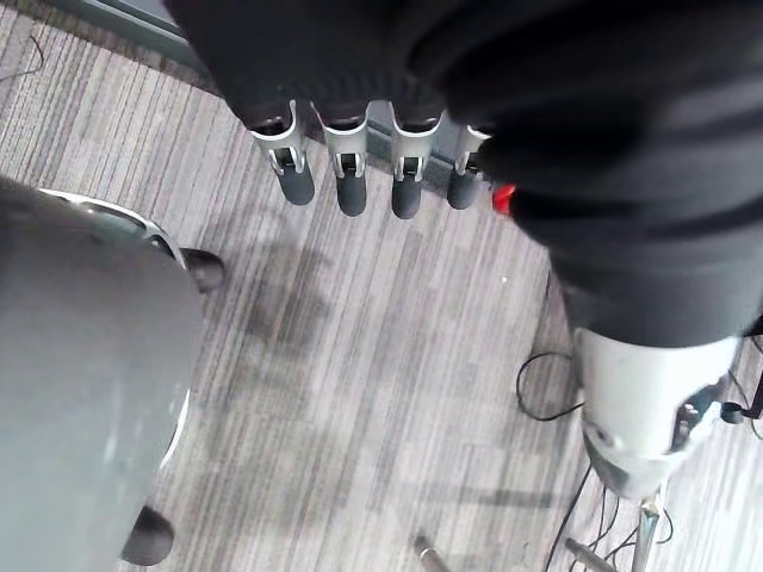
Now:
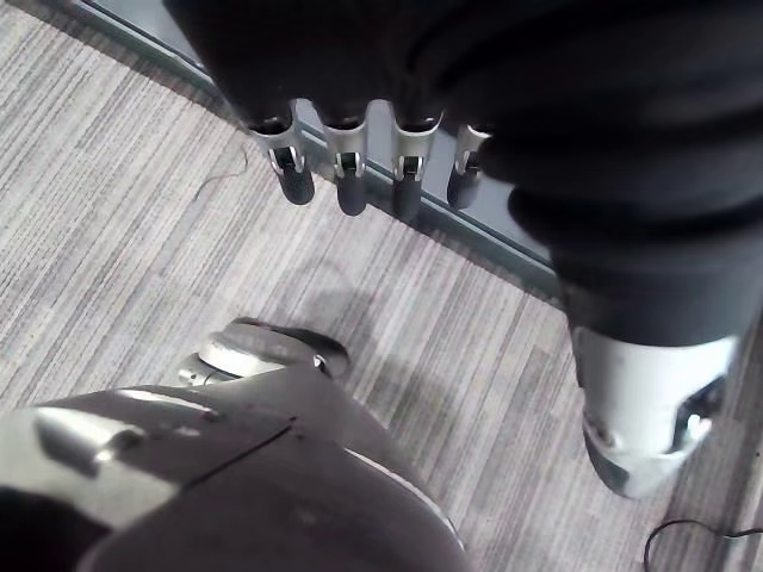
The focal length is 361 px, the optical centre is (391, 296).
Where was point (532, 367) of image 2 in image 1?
[409, 248]
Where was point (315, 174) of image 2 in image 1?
[135, 61]
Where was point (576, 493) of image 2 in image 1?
[457, 348]
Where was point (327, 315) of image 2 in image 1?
[189, 224]
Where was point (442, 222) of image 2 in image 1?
hidden
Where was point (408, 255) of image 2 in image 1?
hidden
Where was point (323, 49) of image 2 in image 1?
on the gripper
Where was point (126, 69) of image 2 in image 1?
out of view
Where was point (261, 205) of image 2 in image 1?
[75, 105]
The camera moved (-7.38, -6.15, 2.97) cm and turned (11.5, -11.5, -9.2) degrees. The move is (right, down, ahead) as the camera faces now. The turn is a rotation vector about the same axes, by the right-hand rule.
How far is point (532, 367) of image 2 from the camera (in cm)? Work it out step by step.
Same point in image 1: (409, 248)
Lens distortion: small
Without the rotation = (409, 248) rotated by (-11.5, 11.5, 9.2) degrees = (485, 330)
Disparity in x = 485 − 532 = -47 px
Pixels from centre = 485 − 391 = 94 px
Depth = (focal length × move right − pixels from centre × move ahead) ÷ disparity = (361 × (-7.38) − 94 × 2.97) ÷ (-47) = (-2664.18 − 279.18) ÷ (-47) = -2943.36 ÷ (-47) = 62.6 cm
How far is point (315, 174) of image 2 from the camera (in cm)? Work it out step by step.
Same point in image 1: (135, 61)
Lens distortion: small
Without the rotation = (135, 61) rotated by (-11.5, 11.5, 9.2) degrees = (277, 145)
Disparity in x = 277 − 315 = -38 px
Pixels from centre = 277 − 391 = -114 px
Depth = (focal length × move right − pixels from centre × move ahead) ÷ disparity = (361 × (-7.38) − (-114) × 2.97) ÷ (-38) = (-2664.18 − (-338.58)) ÷ (-38) = -2325.6 ÷ (-38) = 61.2 cm
